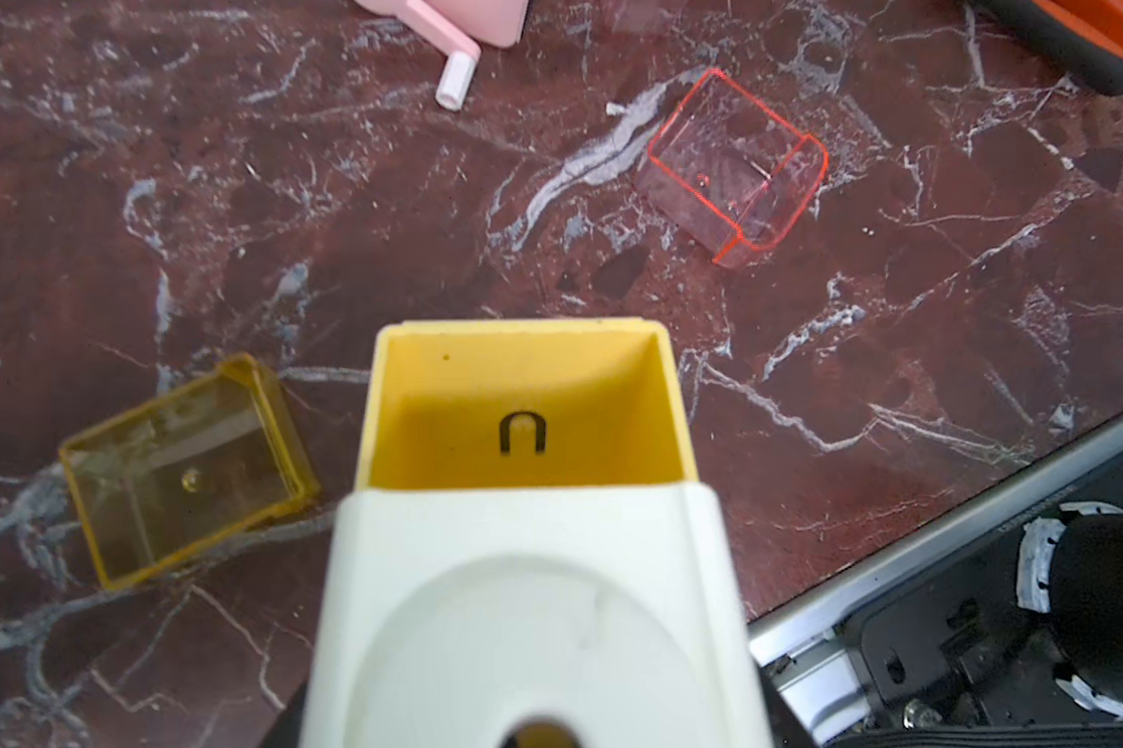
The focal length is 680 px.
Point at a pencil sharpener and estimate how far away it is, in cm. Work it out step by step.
Location: (529, 523)
Edge pixels: (322, 605), (742, 605)
Size in pixels = 742 − 322 = 420 px
Real size ≈ 4.6 cm
Distance = focal length × real size ÷ size in pixels = 680 × 4.6 ÷ 420 = 7.4 cm
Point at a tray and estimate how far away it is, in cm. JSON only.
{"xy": [185, 469], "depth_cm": 22.9}
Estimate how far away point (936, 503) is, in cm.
27.8
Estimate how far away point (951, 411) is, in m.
0.290
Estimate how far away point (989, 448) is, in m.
0.289
